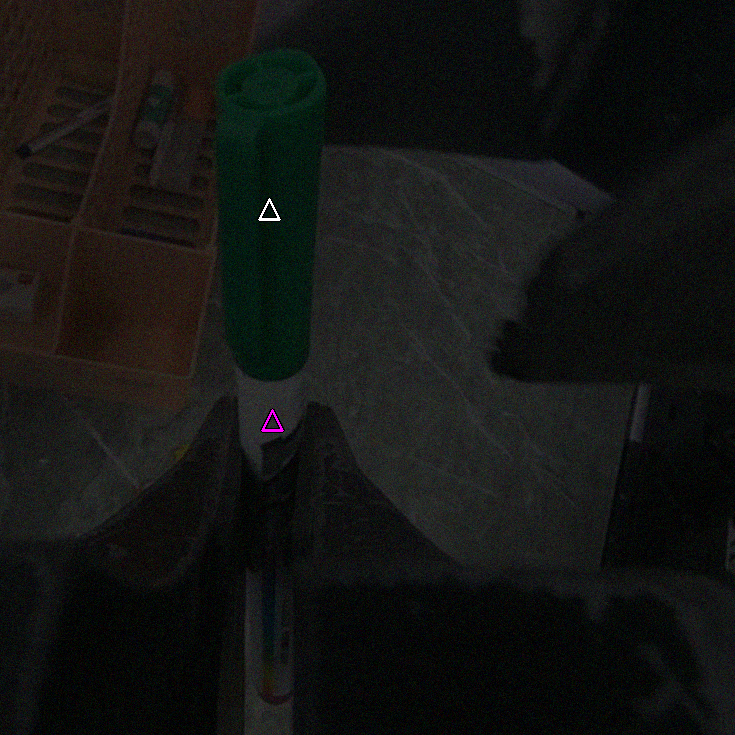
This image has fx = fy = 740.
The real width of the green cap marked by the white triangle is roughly 11 mm.
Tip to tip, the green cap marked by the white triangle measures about 42 mm.
